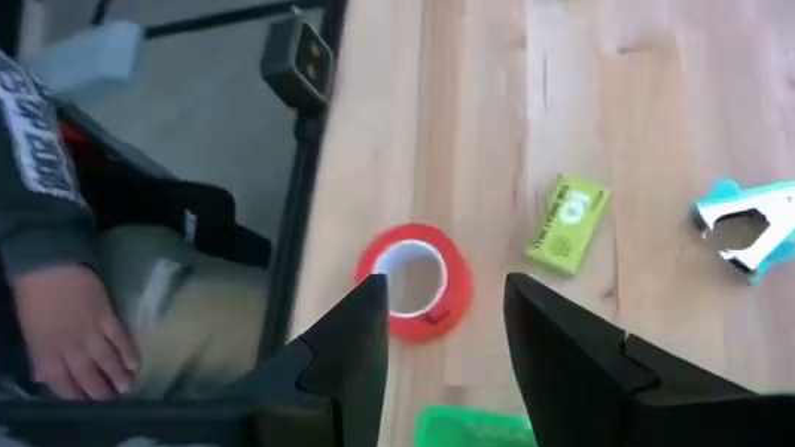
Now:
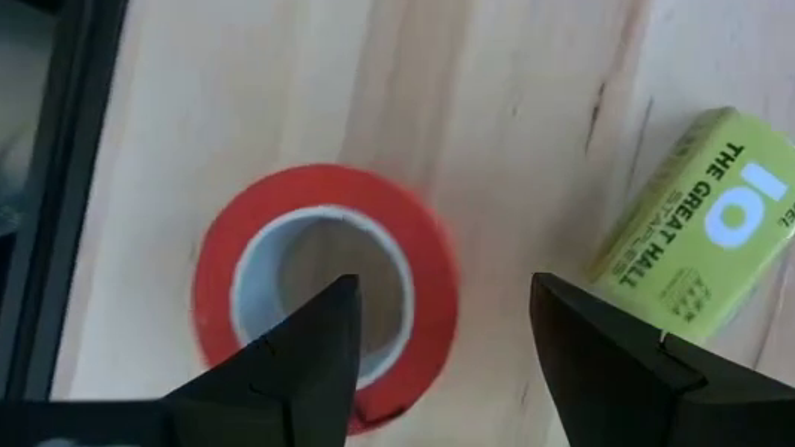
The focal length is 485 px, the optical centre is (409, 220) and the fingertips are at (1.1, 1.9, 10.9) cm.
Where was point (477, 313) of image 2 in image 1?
[480, 271]
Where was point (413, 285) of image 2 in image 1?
[445, 267]
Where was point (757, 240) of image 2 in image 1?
[584, 218]
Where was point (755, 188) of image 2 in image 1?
[577, 199]
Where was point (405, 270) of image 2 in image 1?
[441, 261]
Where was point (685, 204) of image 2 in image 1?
[551, 212]
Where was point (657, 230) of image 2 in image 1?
[543, 224]
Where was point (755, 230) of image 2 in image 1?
[582, 215]
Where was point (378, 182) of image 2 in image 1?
[427, 227]
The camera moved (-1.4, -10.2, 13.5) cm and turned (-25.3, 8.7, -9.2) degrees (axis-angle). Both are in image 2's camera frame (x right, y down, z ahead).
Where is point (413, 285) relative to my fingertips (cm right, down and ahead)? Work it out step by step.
Same point in image 1: (445, 267)
Lens distortion: small
With the camera's turn undone = (445, 267) rotated by (25.3, -8.7, 9.2) degrees = (380, 46)
Disparity in y = 46 - 285 = -239 px
Pixels from centre = 46 - 220 = -174 px
Depth = (focal length · move down - pixels from centre · move ahead) / disparity = (485 · (-10.2) - (-174) · 13.5) / (-239) = (-4947 - (-2349)) / (-239) = -2598 / (-239) = 10.9 cm
Right of the camera = (x - centre x) · depth / focal length = (413 - 409) · 10.9 / 485 = 0.1 cm
Down from the camera = (y - centre y) · depth / focal length = (285 - 220) · 10.9 / 485 = 1.5 cm
From the fingertips = (right, down, depth) - fingertips = (0.1, 1.5, 10.9) - (1.1, 1.9, 10.9) = (-1.0, -0.4, 0.0) cm
Between the fingers? yes
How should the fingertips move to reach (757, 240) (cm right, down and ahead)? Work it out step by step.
Same point in image 1: (584, 218)
Lens distortion: small
With the camera's turn undone = (584, 218) rotated by (25.3, -8.7, 9.2) degrees = (532, 19)
Disparity in x = 532 - 757 = -225 px
Pixels from centre = 532 - 409 = 123 px
Depth = (focal length · move right - pixels from centre · move ahead) / disparity = (485 · (-1.4) - 123 · 13.5) / (-225) = (-679 - 1660.5) / (-225) = -2339.5 / (-225) = 10.4 cm
Right of the camera = (x - centre x) · depth / focal length = (757 - 409) · 10.4 / 485 = 7.5 cm
Down from the camera = (y - centre y) · depth / focal length = (240 - 220) · 10.4 / 485 = 0.4 cm
From the fingertips = (right, down, depth) - fingertips = (7.5, 0.4, 10.4) - (1.1, 1.9, 10.9) = (6.4, -1.5, -0.5) cm
Between the fingers? no
